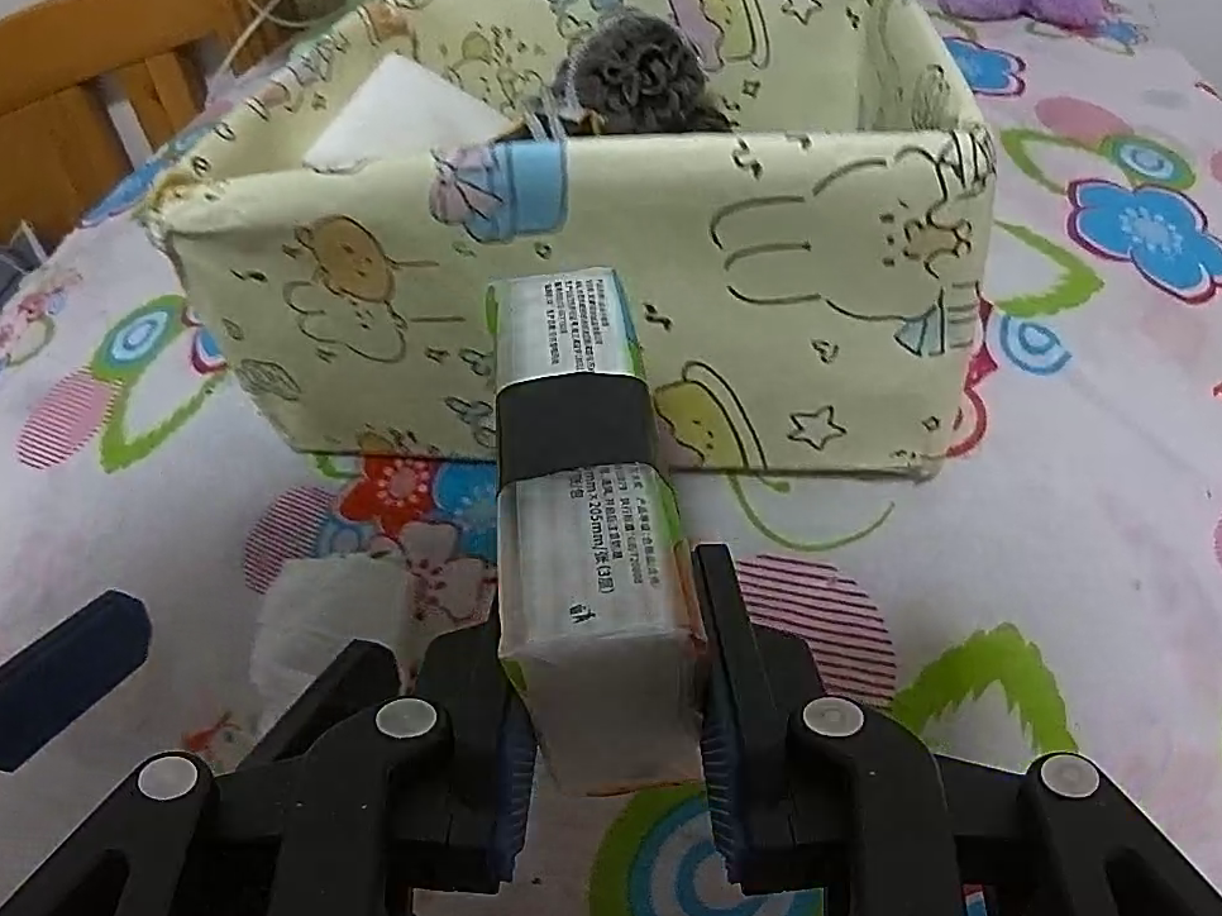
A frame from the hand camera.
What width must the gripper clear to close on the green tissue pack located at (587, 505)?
My estimate is 2.2 cm.
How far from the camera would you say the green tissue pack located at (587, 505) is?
The depth is 9.2 cm.
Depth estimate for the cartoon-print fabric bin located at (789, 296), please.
The cartoon-print fabric bin located at (789, 296) sits about 15.5 cm away.
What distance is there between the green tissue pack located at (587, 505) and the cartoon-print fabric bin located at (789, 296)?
8.0 cm or so.
